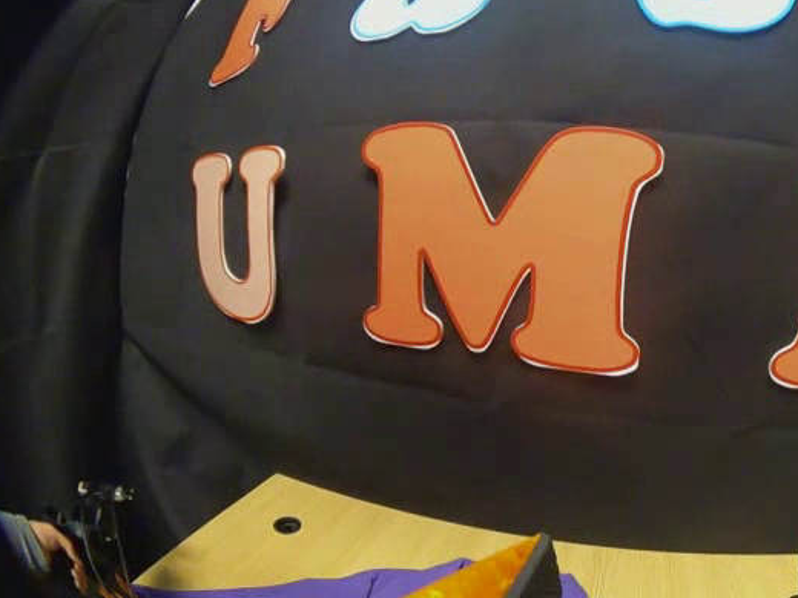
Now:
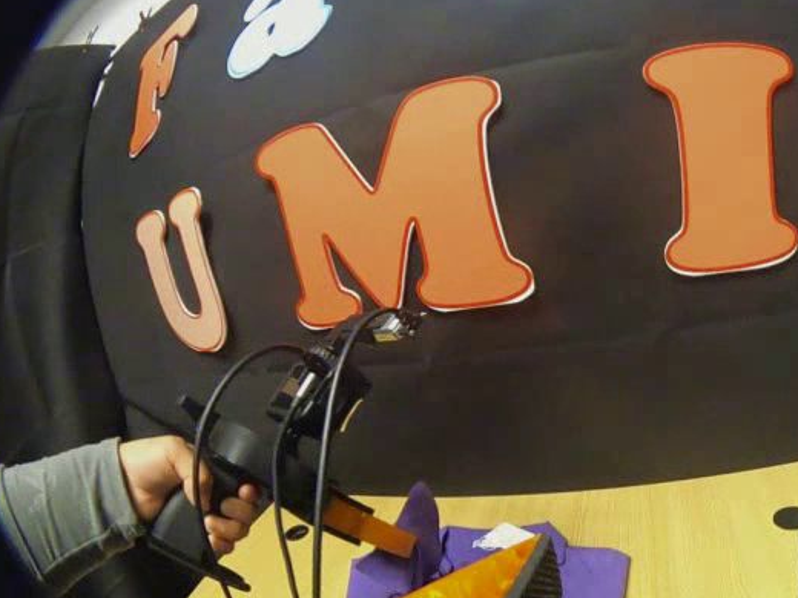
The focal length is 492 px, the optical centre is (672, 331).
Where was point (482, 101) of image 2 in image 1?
[642, 165]
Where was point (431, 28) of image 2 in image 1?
[601, 60]
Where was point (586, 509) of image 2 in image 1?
[606, 564]
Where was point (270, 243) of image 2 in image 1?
[354, 238]
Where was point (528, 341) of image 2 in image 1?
[606, 410]
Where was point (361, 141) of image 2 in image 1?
[494, 163]
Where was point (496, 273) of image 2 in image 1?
[602, 343]
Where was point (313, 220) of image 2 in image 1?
[414, 230]
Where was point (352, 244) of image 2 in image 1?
[451, 269]
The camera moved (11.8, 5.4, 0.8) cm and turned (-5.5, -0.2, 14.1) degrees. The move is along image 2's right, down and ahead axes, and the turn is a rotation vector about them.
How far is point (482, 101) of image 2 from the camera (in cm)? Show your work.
Match in image 1: (642, 165)
Lens distortion: too large to triangulate
Depth by eye ≈ 43.3 cm
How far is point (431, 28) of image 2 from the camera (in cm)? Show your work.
Match in image 1: (601, 60)
Lens distortion: too large to triangulate
Depth by eye ≈ 39.7 cm
